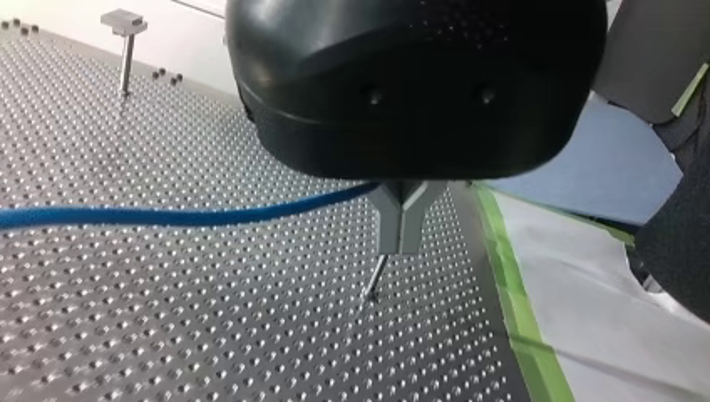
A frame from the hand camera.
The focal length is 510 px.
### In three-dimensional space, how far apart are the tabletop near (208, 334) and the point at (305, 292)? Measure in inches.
~4.3 inches

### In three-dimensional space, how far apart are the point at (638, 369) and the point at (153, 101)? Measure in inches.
~28.4 inches

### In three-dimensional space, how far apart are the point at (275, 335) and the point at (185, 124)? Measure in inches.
~16.2 inches

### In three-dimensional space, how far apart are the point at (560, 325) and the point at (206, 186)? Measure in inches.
~17.2 inches

